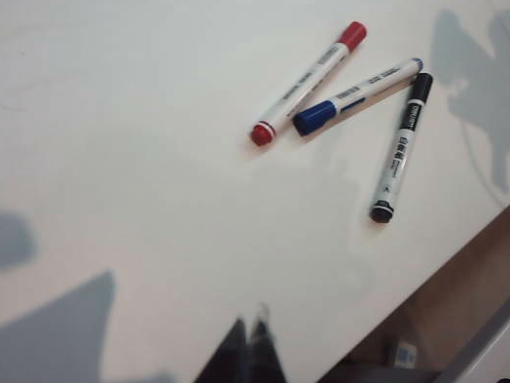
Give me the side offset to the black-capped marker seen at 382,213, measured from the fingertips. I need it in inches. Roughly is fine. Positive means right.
3
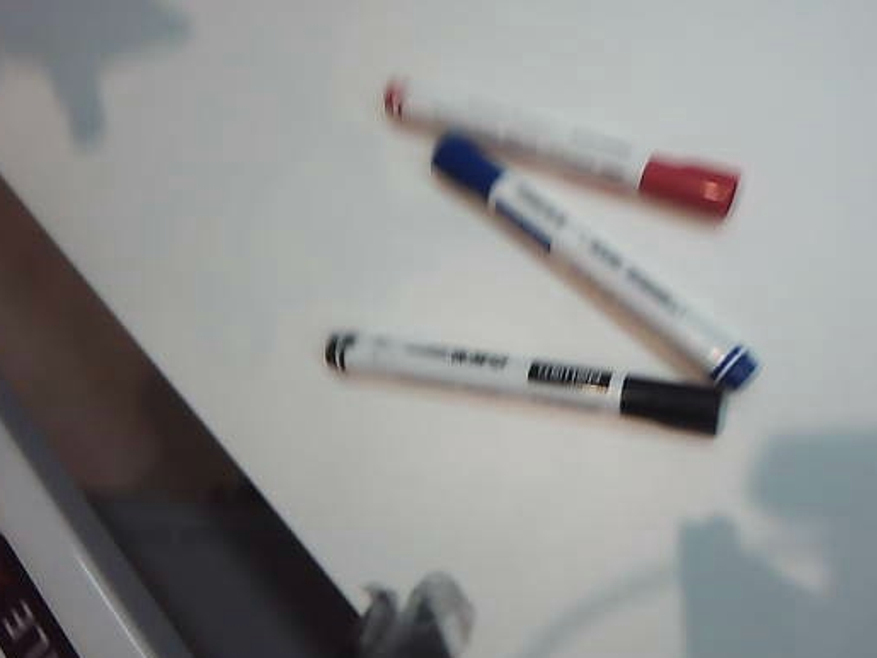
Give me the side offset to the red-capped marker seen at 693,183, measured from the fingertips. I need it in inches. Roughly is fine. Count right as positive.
3
